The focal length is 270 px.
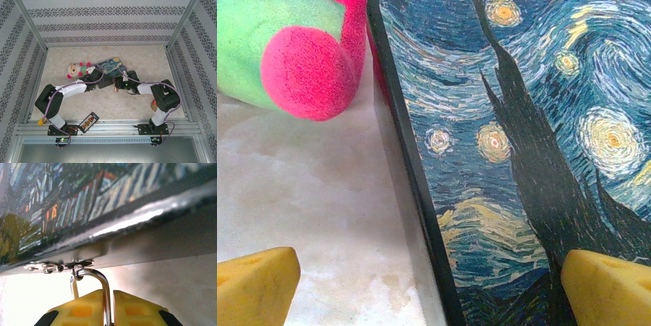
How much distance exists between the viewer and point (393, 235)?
0.550ft

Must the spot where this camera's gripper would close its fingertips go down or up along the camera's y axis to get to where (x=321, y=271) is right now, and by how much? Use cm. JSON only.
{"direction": "down", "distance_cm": 2.8}

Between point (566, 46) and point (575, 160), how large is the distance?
0.176ft

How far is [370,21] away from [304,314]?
0.154 meters

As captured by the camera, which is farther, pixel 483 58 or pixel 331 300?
pixel 331 300

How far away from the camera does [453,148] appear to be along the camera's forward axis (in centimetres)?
9.7

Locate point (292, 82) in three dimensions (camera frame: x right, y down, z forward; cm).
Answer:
(-5.6, -3.4, 10.8)

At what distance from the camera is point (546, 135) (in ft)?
0.347

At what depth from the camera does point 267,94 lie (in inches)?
5.02

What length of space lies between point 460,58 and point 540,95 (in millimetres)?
36

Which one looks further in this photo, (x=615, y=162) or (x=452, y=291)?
(x=615, y=162)

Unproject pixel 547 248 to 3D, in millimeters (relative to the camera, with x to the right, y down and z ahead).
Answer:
(42, 29, 94)

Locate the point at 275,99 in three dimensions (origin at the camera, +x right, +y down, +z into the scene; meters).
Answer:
(-0.068, -0.029, 0.116)

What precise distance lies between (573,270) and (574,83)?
77mm

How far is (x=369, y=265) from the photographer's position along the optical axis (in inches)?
6.32

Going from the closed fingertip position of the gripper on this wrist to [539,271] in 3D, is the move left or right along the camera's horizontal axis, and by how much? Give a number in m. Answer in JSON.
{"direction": "right", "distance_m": 0.037}

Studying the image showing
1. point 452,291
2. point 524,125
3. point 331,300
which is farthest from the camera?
point 331,300

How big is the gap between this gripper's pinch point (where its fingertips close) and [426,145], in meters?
0.041

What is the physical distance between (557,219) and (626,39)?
98 mm

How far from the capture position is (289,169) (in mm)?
166

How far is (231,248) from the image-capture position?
14.9 centimetres

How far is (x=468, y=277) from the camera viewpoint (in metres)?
0.087

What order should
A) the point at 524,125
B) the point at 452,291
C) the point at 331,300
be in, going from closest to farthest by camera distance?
the point at 452,291
the point at 524,125
the point at 331,300

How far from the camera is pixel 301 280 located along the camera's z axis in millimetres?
152

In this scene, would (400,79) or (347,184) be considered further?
(347,184)

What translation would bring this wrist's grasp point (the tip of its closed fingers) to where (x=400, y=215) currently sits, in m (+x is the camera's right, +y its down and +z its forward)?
(-0.019, -0.002, 0.078)
